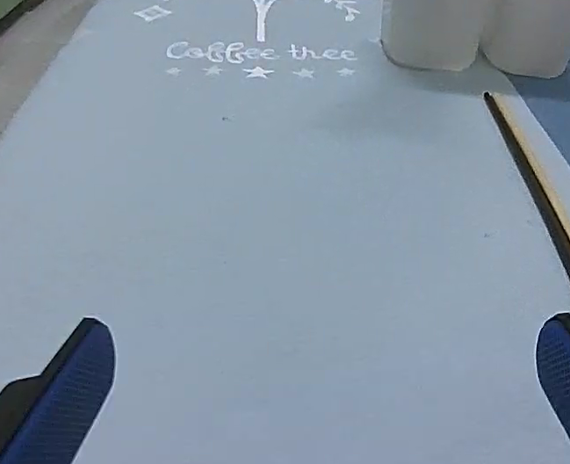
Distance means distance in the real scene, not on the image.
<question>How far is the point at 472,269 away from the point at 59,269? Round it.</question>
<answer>17cm.</answer>
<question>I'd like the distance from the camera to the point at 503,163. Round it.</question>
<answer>27cm.</answer>
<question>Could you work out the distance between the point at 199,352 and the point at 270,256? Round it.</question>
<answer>5cm.</answer>
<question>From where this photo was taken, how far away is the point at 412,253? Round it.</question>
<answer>22cm.</answer>
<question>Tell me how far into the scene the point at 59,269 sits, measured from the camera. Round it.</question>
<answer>21cm.</answer>
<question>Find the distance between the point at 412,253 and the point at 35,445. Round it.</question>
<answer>18cm.</answer>
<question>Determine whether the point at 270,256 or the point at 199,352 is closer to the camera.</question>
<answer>The point at 199,352.</answer>
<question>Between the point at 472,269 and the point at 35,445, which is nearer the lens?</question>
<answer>The point at 35,445.</answer>
